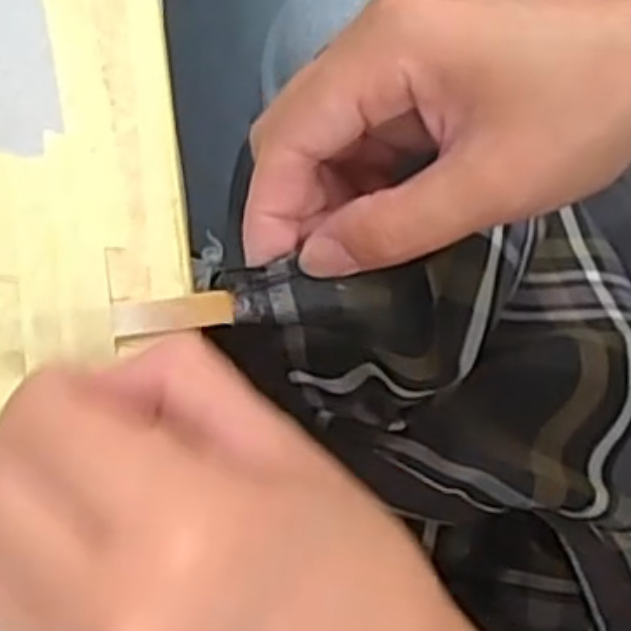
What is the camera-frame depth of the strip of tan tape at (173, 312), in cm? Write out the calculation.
Opposite edges: (111, 322), (235, 307)
Actual size parallel to the image plane ~ 3.5 cm
Apparent size = sqrt((235 - 111)**2 + (322 - 307)**2) = 125 px
Focal length ~ 980 px
Distance from the camera = focal length * actual size / apparent size = 980 * 3.5 / 125 = 27.4 cm
